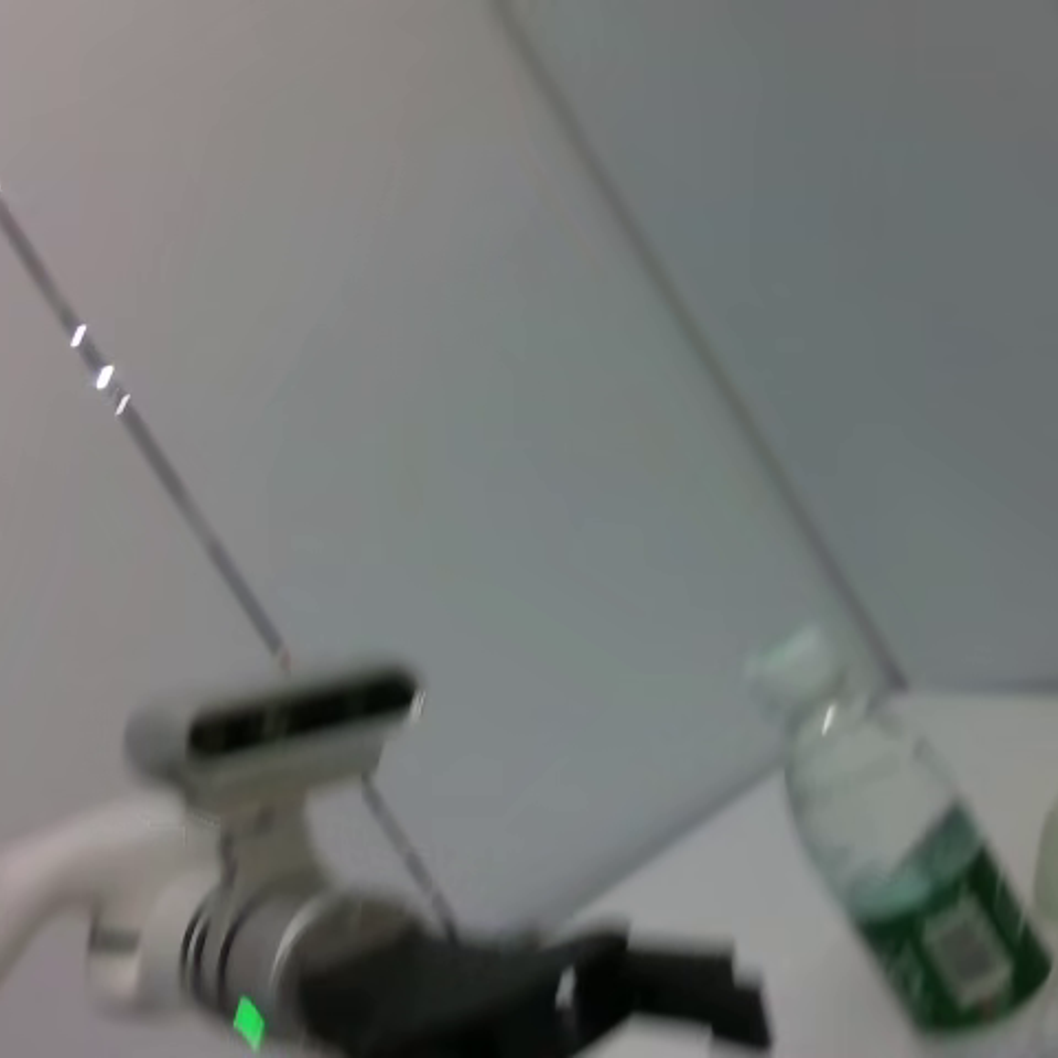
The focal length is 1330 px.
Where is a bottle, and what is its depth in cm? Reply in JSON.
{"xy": [891, 836], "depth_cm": 45.9}
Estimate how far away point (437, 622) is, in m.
0.873
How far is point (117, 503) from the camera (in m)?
0.811
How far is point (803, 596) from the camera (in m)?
0.950
